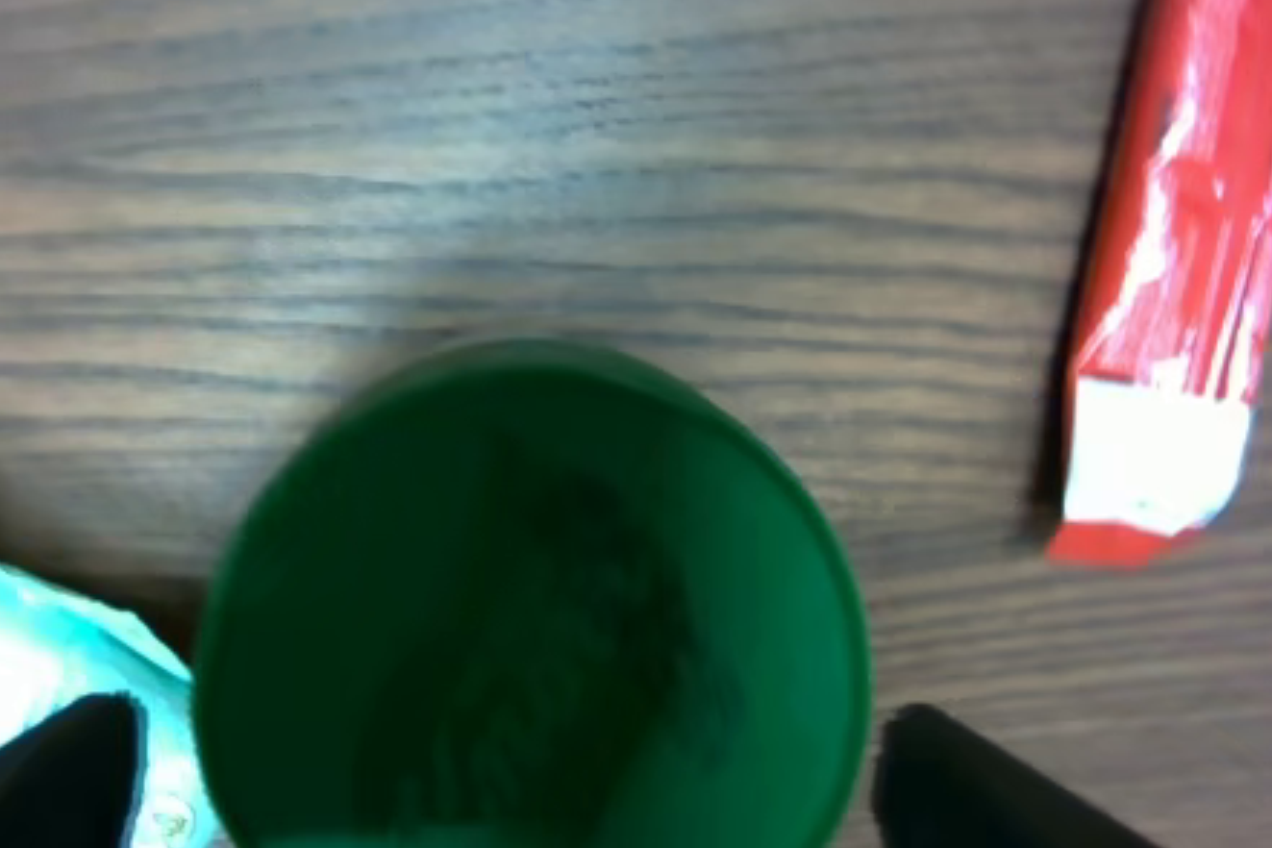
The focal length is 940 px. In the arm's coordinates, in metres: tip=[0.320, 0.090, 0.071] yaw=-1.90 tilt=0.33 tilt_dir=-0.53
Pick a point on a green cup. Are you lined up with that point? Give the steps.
Green cup: pixel (532, 633)
Going straight down, the gripper lands at: (515, 748)
Gap right in the image ≈ 0.001 m
Gap up in the image ≈ 0.015 m
Image right, in the arm's axes = (cos(yaw), sin(yaw)) = (cos(-1.90), sin(-1.90)) = (-0.323, -0.946)
Image up, in the arm's axes = (-sin(yaw), cos(yaw)) = (0.946, -0.323)
Move = gap right · image right + gap up · image up = 0.001 · (-0.323, -0.946) + 0.015 · (0.946, -0.323) = (0.014, -0.006) m
Target = tip + move = (0.320, 0.090) + (0.014, -0.006) = (0.334, 0.084) m
Length of the move = √(0.014² + (-0.006)²) = 0.015 m
Lined up (within 0.02 m)? 0.015 < 0.02, so yes
